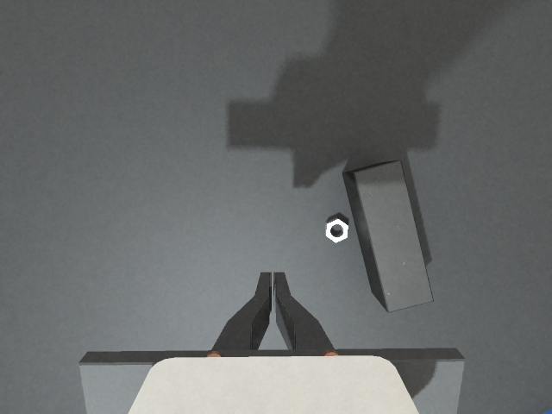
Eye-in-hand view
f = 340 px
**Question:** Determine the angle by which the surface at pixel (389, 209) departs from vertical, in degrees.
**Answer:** 90°

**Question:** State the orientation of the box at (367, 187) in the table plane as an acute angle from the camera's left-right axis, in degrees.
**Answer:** 75°

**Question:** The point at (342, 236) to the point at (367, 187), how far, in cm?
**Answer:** 5cm

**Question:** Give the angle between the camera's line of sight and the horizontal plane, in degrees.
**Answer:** 85°

